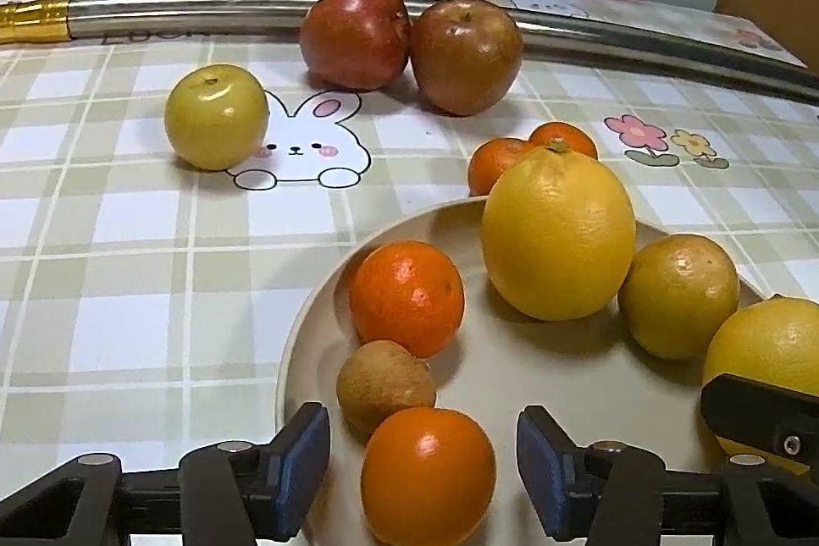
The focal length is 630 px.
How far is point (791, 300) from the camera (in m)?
0.18
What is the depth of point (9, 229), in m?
0.22
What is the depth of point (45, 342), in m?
0.19
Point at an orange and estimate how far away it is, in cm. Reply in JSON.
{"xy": [428, 471], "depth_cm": 13.1}
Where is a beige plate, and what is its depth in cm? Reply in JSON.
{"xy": [504, 363], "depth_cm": 21.1}
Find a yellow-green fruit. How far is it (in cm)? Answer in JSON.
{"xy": [217, 111], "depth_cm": 24.2}
